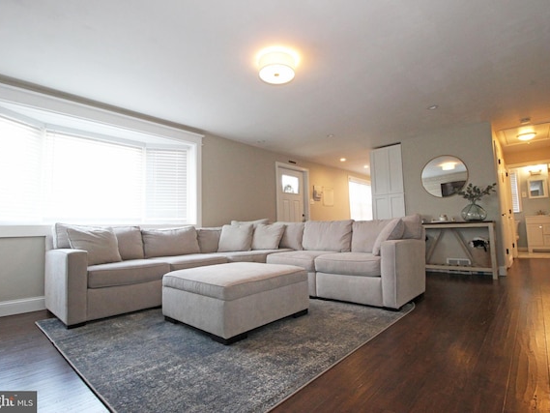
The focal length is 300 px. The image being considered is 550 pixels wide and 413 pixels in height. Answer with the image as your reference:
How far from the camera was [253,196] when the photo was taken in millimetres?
5585

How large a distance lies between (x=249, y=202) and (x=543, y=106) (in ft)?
15.0

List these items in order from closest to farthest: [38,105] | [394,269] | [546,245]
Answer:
1. [394,269]
2. [38,105]
3. [546,245]

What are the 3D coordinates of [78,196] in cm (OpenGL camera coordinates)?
(-242, 12, -371)

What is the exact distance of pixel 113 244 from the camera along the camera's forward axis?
3112mm

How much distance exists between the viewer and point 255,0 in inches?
81.0

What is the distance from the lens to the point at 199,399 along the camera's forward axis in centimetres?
129

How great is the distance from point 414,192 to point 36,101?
5.57 metres

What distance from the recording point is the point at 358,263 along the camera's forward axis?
2768 millimetres

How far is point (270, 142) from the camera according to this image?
551cm

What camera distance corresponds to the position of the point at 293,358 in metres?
1.67

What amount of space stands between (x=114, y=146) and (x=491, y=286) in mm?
5162

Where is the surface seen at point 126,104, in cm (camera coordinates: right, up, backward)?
(-187, 128, -376)

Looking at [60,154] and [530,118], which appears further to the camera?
[530,118]

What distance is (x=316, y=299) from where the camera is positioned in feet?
10.1

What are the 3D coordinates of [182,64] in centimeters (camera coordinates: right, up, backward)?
(-88, 135, -283)

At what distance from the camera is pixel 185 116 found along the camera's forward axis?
13.7 ft

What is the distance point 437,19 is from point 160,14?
6.86 ft

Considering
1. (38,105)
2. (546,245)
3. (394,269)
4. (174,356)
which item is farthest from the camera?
(546,245)

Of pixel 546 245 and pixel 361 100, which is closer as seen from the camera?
pixel 361 100

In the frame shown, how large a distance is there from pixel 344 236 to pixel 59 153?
3575 millimetres

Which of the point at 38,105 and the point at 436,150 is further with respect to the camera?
the point at 436,150

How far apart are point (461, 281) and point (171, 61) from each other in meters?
4.27
